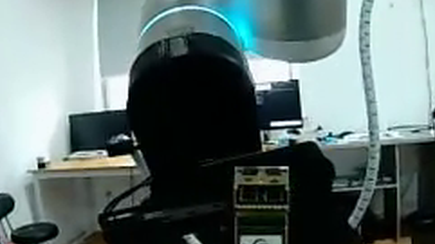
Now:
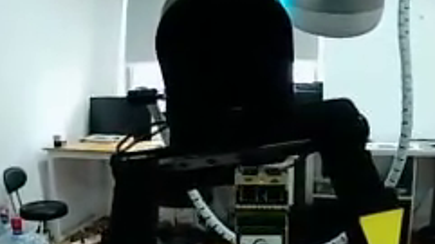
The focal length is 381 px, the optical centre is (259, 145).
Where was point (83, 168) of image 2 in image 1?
[70, 188]
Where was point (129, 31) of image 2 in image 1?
[101, 46]
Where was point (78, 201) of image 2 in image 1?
[67, 220]
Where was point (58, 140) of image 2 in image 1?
[42, 161]
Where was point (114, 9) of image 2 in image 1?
[85, 25]
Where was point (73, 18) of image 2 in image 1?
[45, 38]
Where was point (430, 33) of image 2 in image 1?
[401, 20]
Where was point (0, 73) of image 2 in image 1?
out of view
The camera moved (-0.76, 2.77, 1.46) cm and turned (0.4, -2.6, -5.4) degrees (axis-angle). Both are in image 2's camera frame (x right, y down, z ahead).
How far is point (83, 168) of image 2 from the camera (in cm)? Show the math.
Same point in image 1: (70, 188)
Lens distortion: too large to triangulate
Depth ≈ 292.5 cm
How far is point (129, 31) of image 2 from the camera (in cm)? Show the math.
Same point in image 1: (101, 46)
Lens distortion: too large to triangulate
Depth ≈ 306.8 cm
